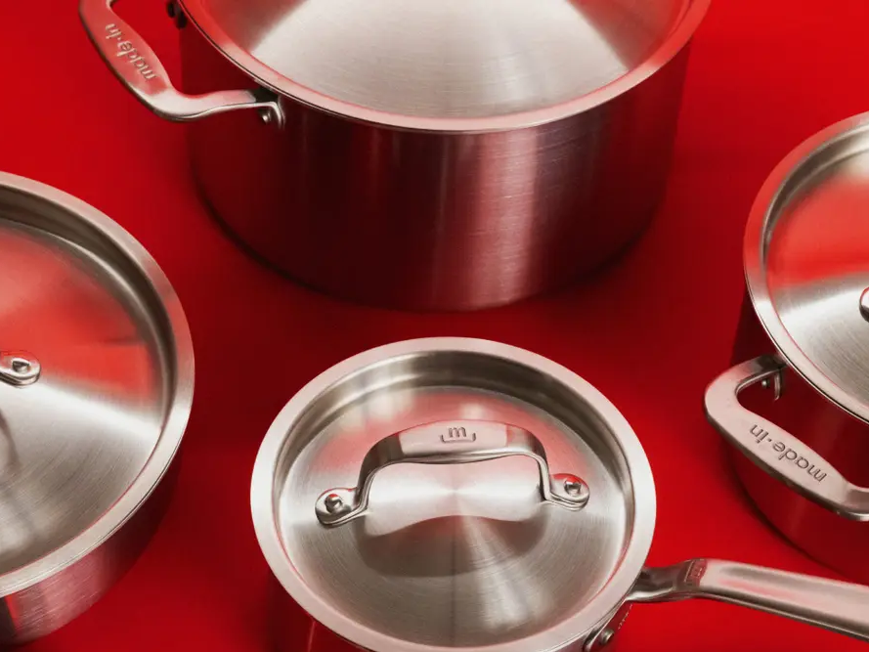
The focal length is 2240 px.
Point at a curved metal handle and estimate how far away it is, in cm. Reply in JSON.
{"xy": [449, 454], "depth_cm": 96.5}
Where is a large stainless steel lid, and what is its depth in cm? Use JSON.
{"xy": [454, 503], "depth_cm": 101.8}
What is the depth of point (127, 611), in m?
1.107
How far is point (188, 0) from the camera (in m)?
1.135
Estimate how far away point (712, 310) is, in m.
1.230
